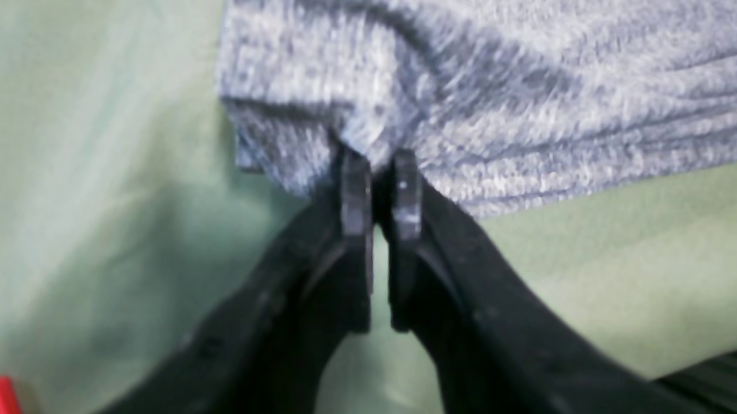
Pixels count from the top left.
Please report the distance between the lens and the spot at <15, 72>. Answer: Estimated at 18.1 cm.
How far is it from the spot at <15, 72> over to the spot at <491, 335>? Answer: They're about 21.9 cm apart.
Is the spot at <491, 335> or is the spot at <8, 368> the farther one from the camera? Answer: I'd go with the spot at <8, 368>.
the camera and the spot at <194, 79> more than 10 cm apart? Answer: yes
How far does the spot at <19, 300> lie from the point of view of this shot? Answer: 17.9 cm or so.
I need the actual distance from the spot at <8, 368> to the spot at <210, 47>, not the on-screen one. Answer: That's roughly 15.8 cm.
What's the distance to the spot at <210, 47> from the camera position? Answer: About 18.2 cm.
